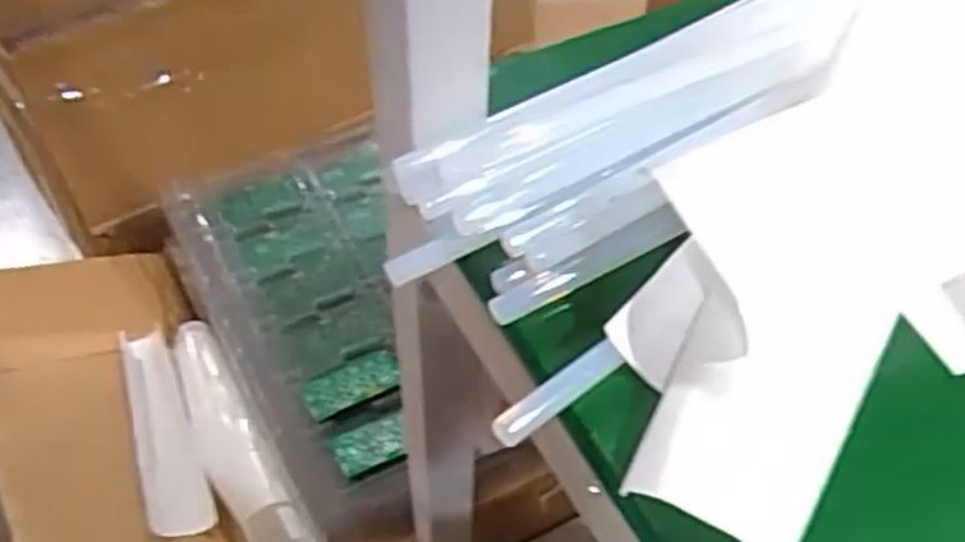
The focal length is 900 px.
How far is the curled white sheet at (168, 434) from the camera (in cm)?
91.0
